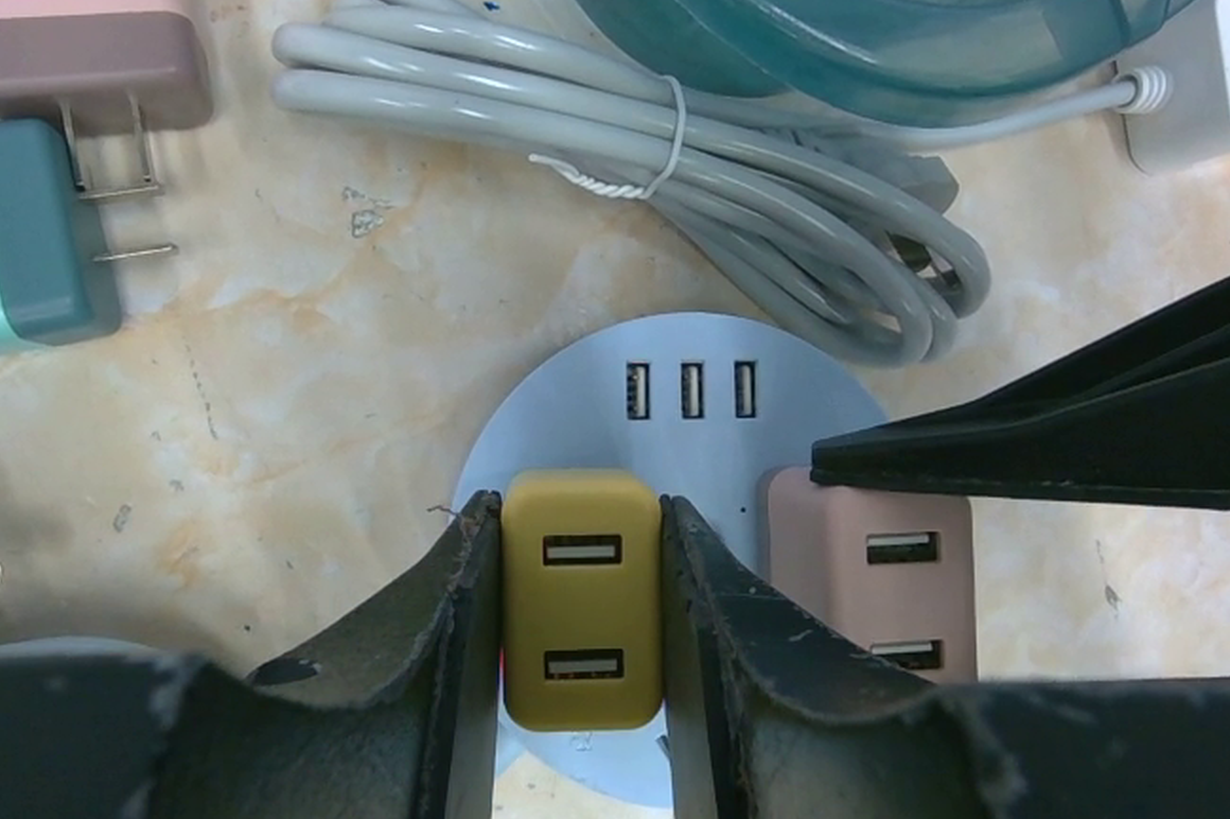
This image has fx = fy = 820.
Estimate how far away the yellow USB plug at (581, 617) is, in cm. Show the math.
True size: about 3.9 cm
Edge pixels: (580, 471), (583, 728)
Size in pixels = sqrt((583 - 580)^2 + (728 - 471)^2) = 257 px
Distance = focal length * true size / size in pixels = 820 * 3.9 / 257 = 12.4 cm
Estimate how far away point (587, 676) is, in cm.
12.5
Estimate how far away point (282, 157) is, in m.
0.189
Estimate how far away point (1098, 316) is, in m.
0.251
